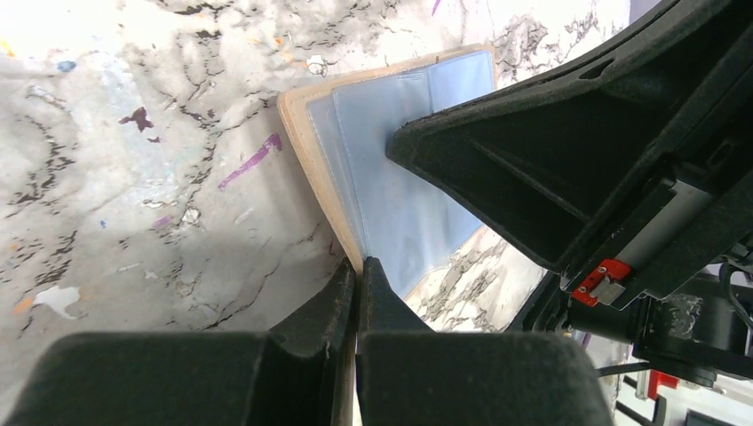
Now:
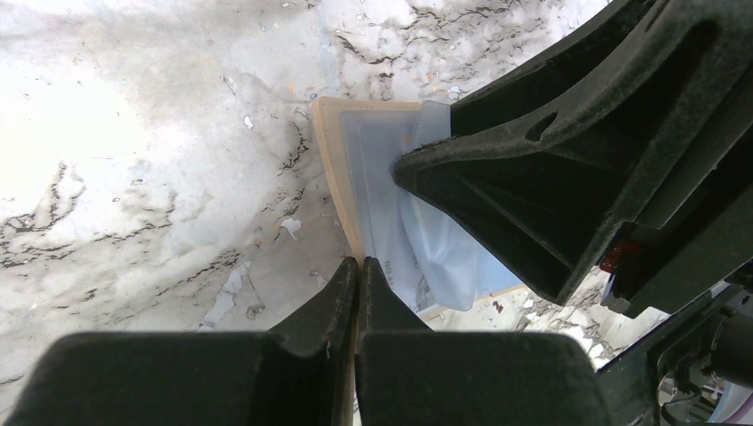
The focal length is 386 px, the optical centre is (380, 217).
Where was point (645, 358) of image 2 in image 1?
[521, 329]
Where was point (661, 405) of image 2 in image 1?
hidden
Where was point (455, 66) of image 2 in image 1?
[315, 26]
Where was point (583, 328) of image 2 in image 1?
[473, 319]
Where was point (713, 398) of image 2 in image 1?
hidden
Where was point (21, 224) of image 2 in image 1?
out of view
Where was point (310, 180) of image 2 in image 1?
[86, 216]
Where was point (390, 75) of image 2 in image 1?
[215, 35]
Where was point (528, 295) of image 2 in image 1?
[421, 303]
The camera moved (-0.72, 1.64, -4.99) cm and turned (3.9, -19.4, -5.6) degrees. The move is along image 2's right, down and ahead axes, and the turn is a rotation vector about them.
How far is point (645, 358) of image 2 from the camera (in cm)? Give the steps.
Same point in image 1: (521, 329)
Lens distortion: small
Without the rotation = (521, 329) rotated by (-3.9, 19.4, 5.6) degrees = (687, 410)
Disparity in y = 410 - 358 = 52 px
Pixels from centre = 410 - 217 = 193 px
Depth = (focal length · move down - pixels from centre · move ahead) / disparity = (386 · 1.64 - 193 · (-4.99)) / 52 = (633.04 - (-963.07)) / 52 = 1596.11 / 52 = 30.7 cm
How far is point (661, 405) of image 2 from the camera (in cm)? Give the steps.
Same point in image 1: hidden, so can't triangulate
Estimated depth ≈ 32.3 cm
